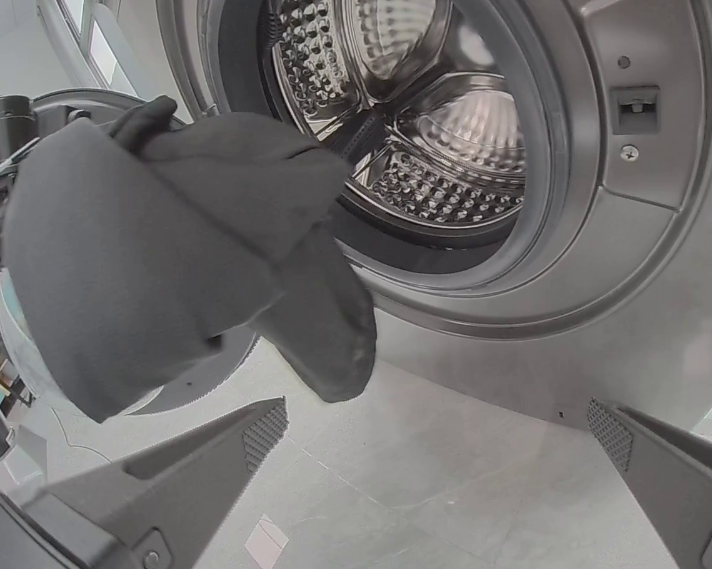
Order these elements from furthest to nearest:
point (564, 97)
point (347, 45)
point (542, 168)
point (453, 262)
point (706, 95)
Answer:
point (347, 45), point (453, 262), point (542, 168), point (564, 97), point (706, 95)

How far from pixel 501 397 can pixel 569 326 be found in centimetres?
25.8

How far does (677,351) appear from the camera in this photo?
0.162m

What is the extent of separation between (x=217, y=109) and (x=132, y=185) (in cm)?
24.8

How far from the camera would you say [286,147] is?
0.482 ft

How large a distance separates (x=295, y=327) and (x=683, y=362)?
0.940ft

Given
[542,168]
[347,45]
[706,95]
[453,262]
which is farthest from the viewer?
[347,45]

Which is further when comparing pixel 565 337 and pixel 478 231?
pixel 478 231

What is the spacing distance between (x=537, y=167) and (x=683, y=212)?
0.077 meters

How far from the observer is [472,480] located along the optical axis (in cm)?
43.3

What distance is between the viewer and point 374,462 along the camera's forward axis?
1.759 ft

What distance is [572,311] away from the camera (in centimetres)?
20.8

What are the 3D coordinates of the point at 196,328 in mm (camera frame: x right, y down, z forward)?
(-67, 19, 134)

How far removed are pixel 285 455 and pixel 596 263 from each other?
0.665 meters

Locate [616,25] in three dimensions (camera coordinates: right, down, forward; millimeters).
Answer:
(92, -95, 70)

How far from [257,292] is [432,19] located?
42.4 centimetres

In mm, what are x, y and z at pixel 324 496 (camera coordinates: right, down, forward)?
(-70, 376, 538)

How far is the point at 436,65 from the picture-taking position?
390mm

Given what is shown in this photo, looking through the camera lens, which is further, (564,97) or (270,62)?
(270,62)

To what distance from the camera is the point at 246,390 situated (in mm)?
828

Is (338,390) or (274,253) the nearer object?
(274,253)

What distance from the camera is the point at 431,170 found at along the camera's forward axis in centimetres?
53.0

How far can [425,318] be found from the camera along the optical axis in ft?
1.210
